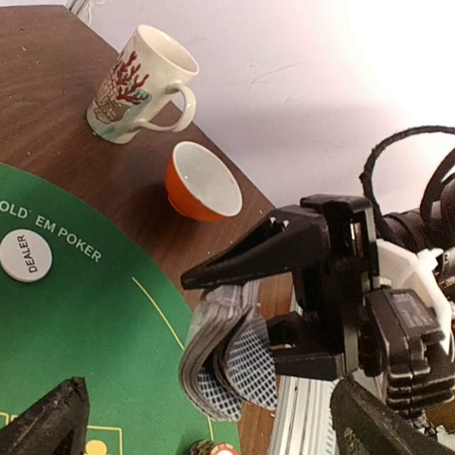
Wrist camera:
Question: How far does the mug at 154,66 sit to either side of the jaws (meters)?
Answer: left: 0.062 m

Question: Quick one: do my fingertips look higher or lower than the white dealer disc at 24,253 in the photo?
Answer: lower

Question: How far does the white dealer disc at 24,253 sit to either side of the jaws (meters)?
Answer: left: 0.155 m

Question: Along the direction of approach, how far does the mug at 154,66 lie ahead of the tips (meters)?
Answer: approx. 0.292 m

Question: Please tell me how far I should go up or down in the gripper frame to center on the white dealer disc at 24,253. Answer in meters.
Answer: down: 0.024 m

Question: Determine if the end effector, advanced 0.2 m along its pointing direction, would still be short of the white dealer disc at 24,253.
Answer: no

